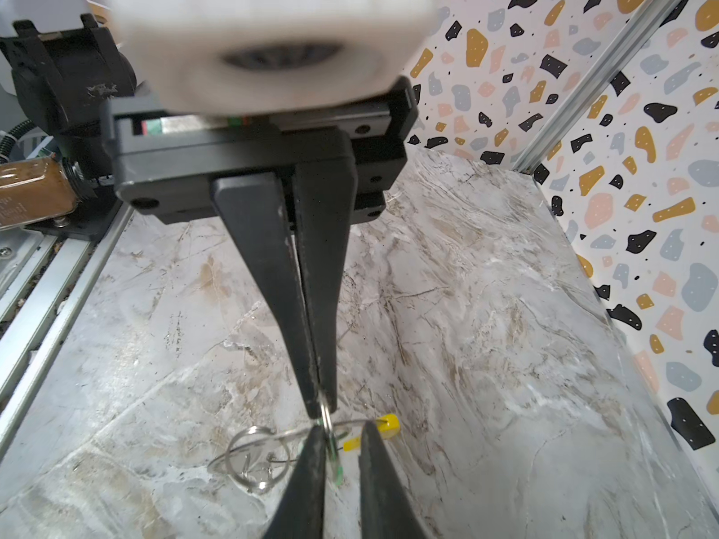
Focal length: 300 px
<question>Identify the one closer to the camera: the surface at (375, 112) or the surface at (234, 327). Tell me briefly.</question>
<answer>The closer one is the surface at (375, 112).</answer>
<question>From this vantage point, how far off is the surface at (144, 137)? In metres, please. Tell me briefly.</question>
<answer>Its depth is about 0.084 m.</answer>
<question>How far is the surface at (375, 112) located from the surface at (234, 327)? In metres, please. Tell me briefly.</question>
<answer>Close to 0.269 m.</answer>
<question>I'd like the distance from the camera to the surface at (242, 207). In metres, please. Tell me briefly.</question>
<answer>The camera is 0.088 m from the surface at (242, 207).</answer>
